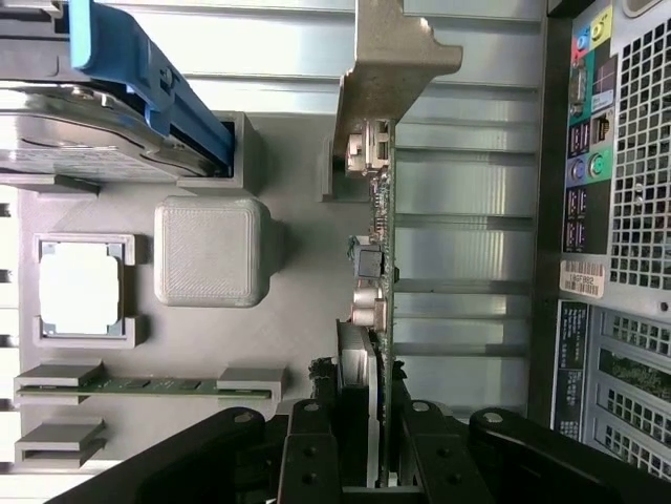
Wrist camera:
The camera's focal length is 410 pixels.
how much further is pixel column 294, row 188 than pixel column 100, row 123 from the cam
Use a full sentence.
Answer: Subtracting the depth of pixel column 100, row 123 from that of pixel column 294, row 188 gives 13.1 centimeters.
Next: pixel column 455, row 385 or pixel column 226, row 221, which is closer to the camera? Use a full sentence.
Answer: Between pixel column 455, row 385 and pixel column 226, row 221, the one closer to the camera is pixel column 226, row 221.
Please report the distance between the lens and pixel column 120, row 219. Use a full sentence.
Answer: The estimated depth of pixel column 120, row 219 from the camera is 24.2 centimeters.
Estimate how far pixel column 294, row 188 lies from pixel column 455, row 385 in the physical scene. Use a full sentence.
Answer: The segment joining pixel column 455, row 385 and pixel column 294, row 188 has a length of 15.7 centimeters.
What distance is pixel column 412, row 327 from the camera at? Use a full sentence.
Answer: The distance between the lens and pixel column 412, row 327 is 25.5 centimeters.
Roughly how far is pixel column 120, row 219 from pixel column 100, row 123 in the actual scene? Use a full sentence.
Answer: From pixel column 120, row 219 to pixel column 100, row 123 it is 14.2 centimeters.
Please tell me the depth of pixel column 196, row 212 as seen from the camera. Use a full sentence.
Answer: The distance from the camera to pixel column 196, row 212 comes out to 10.5 centimeters.
